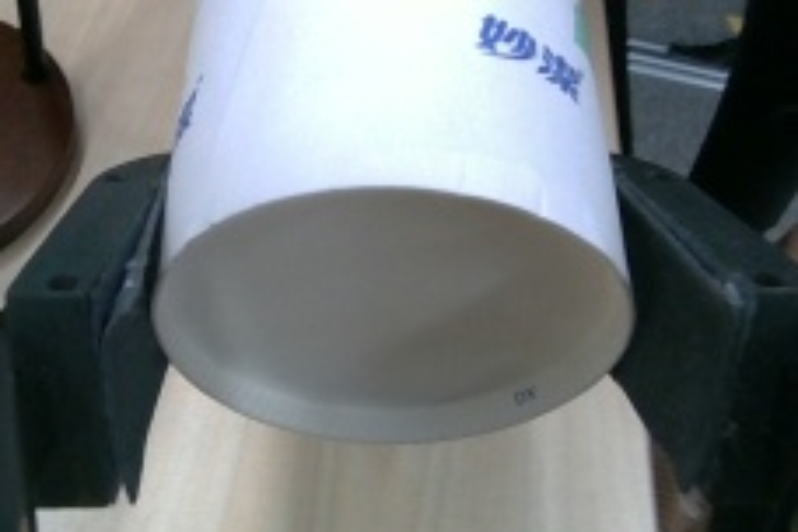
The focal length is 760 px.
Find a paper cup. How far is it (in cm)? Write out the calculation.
Position in the image: (393, 306)
Opposite edges: (187, 92), (596, 92)
Span in pixels = 596 - 187 = 409 px
Physical span ≈ 4.3 cm
Distance from the camera = focal length · physical span / span in pixels = 760 · 4.3 / 409 = 8.0 cm
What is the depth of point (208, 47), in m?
0.084
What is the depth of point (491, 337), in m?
0.079
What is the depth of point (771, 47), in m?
0.384
